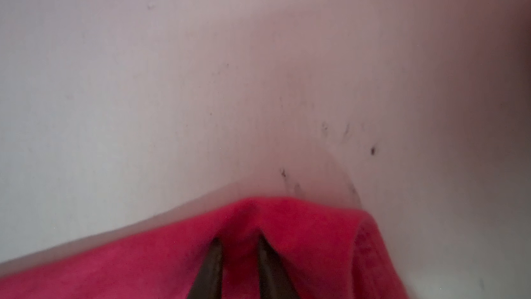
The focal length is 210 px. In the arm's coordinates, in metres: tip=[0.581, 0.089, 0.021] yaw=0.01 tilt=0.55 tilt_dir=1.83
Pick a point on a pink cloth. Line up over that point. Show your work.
Pink cloth: at (130, 279)
Spot straight below the gripper: (238, 248)
Gap right in the picture ≈ -0.051 m
Gap up in the picture ≈ -0.016 m
Picture right, in the arm's axes = (cos(yaw), sin(yaw)) = (cos(0.01), sin(0.01)) = (1.000, 0.010)
Picture up, in the arm's axes = (-sin(yaw), cos(yaw)) = (-0.010, 1.000)
Move = gap right × picture right + gap up × picture up = -0.051 × (1.000, 0.010) + (-0.016) × (-0.010, 1.000) = (-0.051, -0.017) m
Target = tip + move = (0.581, 0.089) + (-0.051, -0.017) = (0.530, 0.072) m
Distance to move = √((-0.051)² + (-0.017)²) = 0.054 m
Lined up to begin with (within 0.02 m)? 0.054 ≥ 0.02, so no
